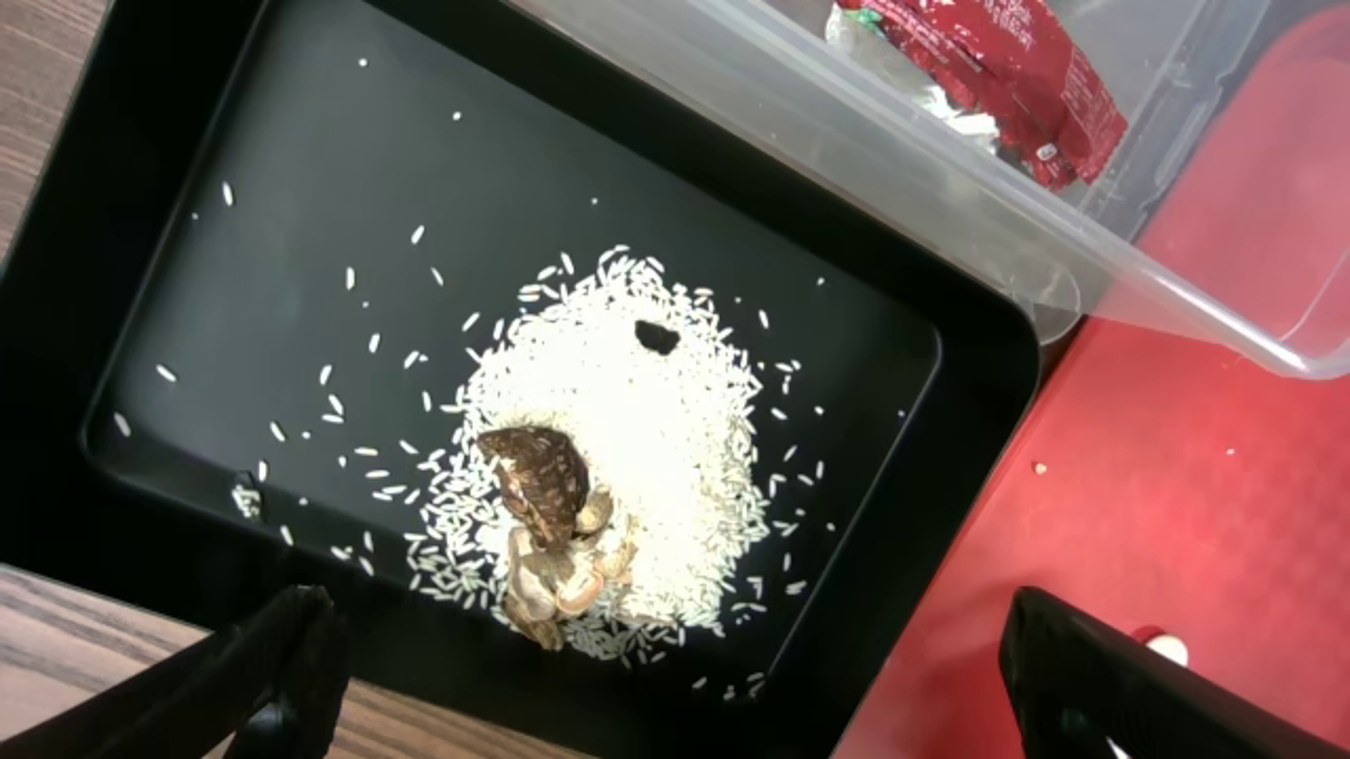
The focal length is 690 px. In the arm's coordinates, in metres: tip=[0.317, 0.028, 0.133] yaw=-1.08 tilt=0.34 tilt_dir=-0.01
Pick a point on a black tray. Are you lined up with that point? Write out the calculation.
Black tray: pixel (157, 277)
Spot straight below the gripper: (603, 421)
Gap right in the image ≈ -0.132 m
Gap up in the image ≈ 0.046 m
Image right, in the arm's axes = (cos(yaw), sin(yaw)) = (cos(-1.08), sin(-1.08)) = (0.471, -0.882)
Image up, in the arm's axes = (-sin(yaw), cos(yaw)) = (0.882, 0.471)
Move = gap right × image right + gap up × image up = -0.132 × (0.471, -0.882) + 0.046 × (0.882, 0.471) = (-0.022, 0.138) m
New position = tip + move = (0.317, 0.028) + (-0.022, 0.138) = (0.295, 0.166) m
Length of the move = √((-0.022)² + 0.138²) = 0.140 m
Lined up (within 0.02 m)? 0.140 ≥ 0.02, so no
